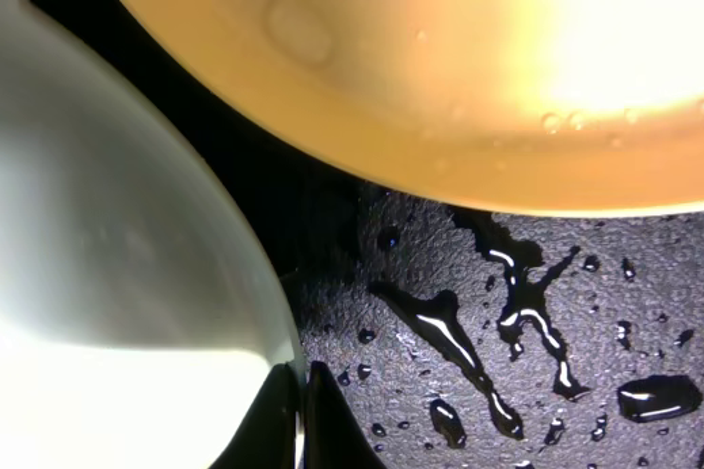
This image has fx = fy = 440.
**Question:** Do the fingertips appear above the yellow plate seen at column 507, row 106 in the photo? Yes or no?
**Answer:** no

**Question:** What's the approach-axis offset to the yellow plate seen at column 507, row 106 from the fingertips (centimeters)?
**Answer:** around 1.5 centimeters

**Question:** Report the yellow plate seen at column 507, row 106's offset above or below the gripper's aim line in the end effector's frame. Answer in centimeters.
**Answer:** up: 6.0 centimeters

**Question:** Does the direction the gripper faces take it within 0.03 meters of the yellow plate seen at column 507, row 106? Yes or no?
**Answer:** no

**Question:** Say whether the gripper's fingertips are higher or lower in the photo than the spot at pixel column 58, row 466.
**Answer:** higher

